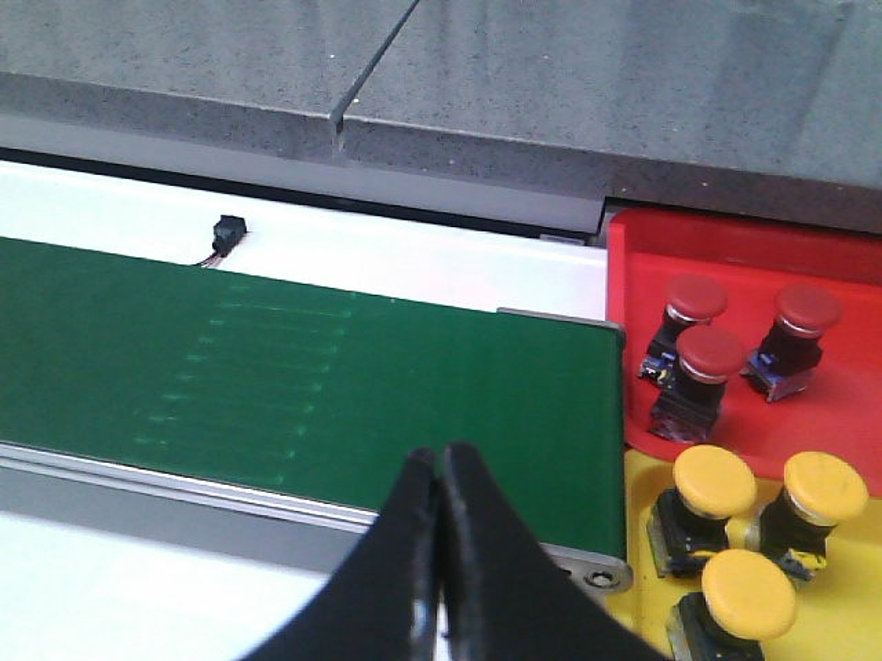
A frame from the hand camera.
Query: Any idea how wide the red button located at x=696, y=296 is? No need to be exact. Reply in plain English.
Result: Approximately 36 millimeters.
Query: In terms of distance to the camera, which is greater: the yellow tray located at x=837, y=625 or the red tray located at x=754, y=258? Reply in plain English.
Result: The red tray is further away.
